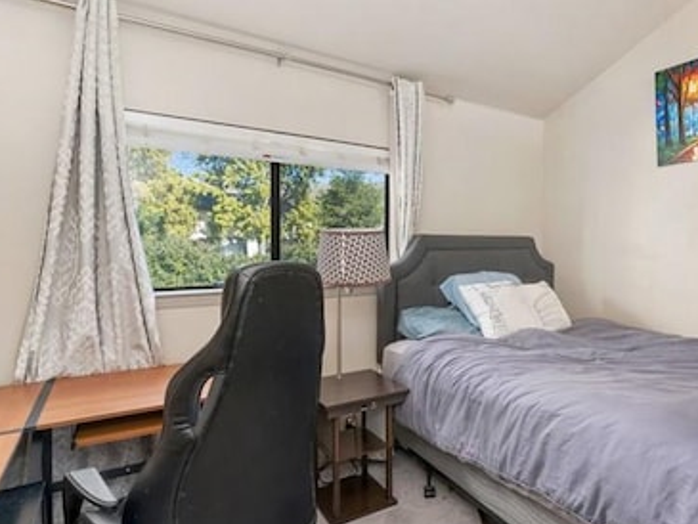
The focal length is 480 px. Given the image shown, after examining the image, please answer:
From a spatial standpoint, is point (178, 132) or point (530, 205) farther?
point (530, 205)

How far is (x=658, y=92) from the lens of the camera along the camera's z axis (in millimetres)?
2814

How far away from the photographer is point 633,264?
3.04 meters

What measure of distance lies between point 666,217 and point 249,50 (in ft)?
8.84

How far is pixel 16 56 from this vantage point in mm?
2309

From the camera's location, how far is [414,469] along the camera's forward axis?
269cm

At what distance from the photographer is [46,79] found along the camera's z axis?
2.36 metres

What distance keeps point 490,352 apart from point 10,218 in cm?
215

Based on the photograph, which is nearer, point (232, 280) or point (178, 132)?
point (232, 280)

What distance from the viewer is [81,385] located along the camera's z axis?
2.21 meters

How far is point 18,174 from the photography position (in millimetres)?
2321

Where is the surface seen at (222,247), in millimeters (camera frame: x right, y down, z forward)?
(-654, -82, 2828)

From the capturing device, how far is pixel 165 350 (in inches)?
103

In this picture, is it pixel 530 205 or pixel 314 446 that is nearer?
pixel 314 446

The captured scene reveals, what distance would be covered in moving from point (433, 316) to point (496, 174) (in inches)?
55.1

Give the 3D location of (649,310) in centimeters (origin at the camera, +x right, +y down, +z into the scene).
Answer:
(202, 33, 295)

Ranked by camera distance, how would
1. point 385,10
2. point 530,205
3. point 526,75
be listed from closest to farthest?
point 385,10, point 526,75, point 530,205

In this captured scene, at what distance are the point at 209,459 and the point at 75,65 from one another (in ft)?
6.14

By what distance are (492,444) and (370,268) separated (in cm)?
106

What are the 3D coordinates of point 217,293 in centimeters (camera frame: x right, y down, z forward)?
(-66, 16, 273)

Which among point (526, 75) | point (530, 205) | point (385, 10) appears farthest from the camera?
point (530, 205)

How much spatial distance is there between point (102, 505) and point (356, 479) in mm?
1508

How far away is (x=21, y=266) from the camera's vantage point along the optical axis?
2.33m
